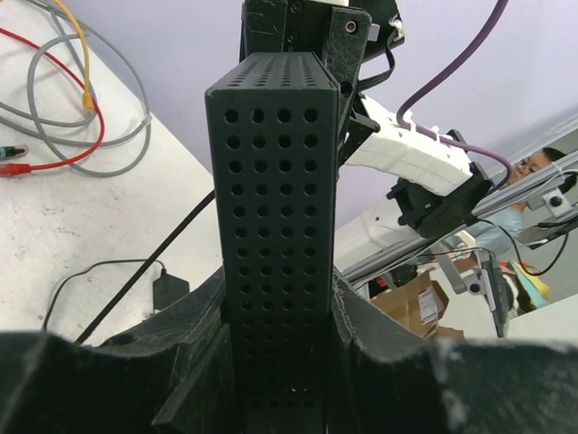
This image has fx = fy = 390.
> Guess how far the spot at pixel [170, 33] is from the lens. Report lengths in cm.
Looks like 76 cm.
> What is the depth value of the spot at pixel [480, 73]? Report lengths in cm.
81 cm from the camera.
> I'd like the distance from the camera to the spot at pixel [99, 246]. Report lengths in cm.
Looks like 53 cm.
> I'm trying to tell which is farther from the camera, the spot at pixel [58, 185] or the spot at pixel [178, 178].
The farther one is the spot at pixel [178, 178].
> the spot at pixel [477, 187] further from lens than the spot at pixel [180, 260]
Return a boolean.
false
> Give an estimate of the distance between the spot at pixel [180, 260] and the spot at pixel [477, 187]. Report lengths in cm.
About 46 cm apart.
